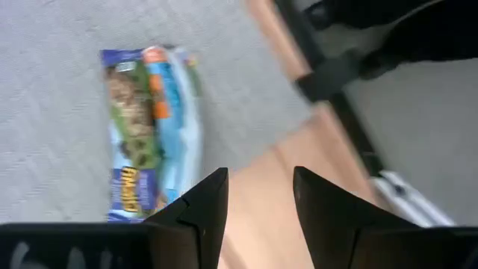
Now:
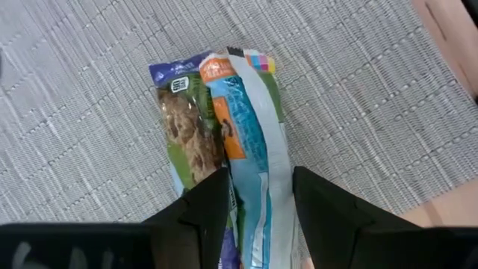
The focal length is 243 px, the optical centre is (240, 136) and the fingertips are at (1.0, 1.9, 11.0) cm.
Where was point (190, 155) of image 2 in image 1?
[129, 116]
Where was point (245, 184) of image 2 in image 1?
[168, 136]
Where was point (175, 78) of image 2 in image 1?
[121, 62]
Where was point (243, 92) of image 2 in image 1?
[173, 73]
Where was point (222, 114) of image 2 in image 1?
[155, 86]
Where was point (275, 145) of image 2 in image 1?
[193, 109]
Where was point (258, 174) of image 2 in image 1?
[178, 129]
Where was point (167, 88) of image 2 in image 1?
[113, 68]
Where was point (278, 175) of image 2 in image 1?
[193, 130]
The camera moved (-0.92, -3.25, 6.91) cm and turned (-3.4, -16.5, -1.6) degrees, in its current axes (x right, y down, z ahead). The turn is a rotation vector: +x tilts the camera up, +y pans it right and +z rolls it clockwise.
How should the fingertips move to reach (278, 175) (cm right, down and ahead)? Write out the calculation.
Same point in image 1: (193, 130)
Lens distortion: small
Without the rotation = (193, 130) rotated by (3.4, 16.5, 1.6) degrees = (264, 115)
Shift in y = 115 − 175 = -60 px
Pixels from centre = 115 − 136 = -21 px
Depth = (focal length × move down − pixels from centre × move ahead) ÷ shift = (243 × (-3.25) − (-21) × 6.91) ÷ (-60) = (-789.75 − (-145.11)) ÷ (-60) = -644.64 ÷ (-60) = 10.7 cm
Right of the camera = (x − centre x) × depth ÷ focal length = (278 − 240) × 10.7 ÷ 243 = 1.7 cm
Down from the camera = (y − centre y) × depth ÷ focal length = (175 − 136) × 10.7 ÷ 243 = 1.7 cm
Offset = (right, down, depth) − fingertips = (1.7, 1.7, 10.7) − (1.0, 1.9, 11.0) = (0.7, -0.2, -0.3) cm
Would closing now pinch that exact spot? yes
